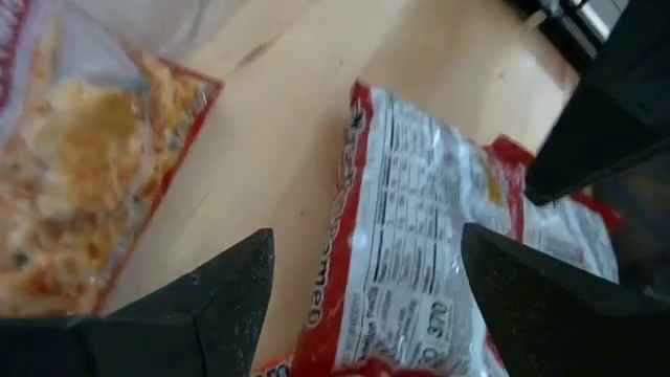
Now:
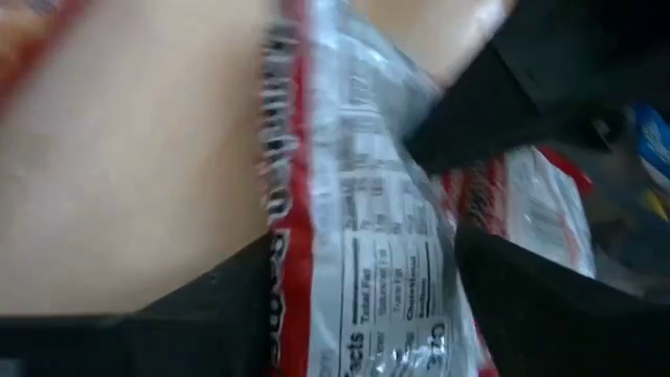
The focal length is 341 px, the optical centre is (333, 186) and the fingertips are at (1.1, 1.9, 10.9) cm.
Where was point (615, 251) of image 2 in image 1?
[658, 283]
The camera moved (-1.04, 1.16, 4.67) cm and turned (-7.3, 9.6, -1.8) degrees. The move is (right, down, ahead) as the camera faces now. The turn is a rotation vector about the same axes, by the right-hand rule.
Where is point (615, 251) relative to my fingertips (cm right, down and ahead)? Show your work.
In image 1: (658, 283)
Lens distortion: small
With the camera's turn undone = (658, 283) rotated by (7.3, -9.6, 1.8) degrees = (555, 236)
Parallax in x = 555 - 615 = -60 px
Pixels from centre = 555 - 333 = 222 px
Depth = (focal length · move right - pixels from centre · move ahead) / parallax = (341 · (-1.04) - 222 · 4.67) / (-60) = (-354.64 - 1036.74) / (-60) = -1391.38 / (-60) = 23.2 cm
Right of the camera ≈ 19.4 cm
Down from the camera ≈ 4.5 cm
Offset = (right, down, depth) - fingertips = (19.4, 4.5, 23.2) - (1.1, 1.9, 10.9) = (18.3, 2.6, 12.3) cm
Between the fingers? no
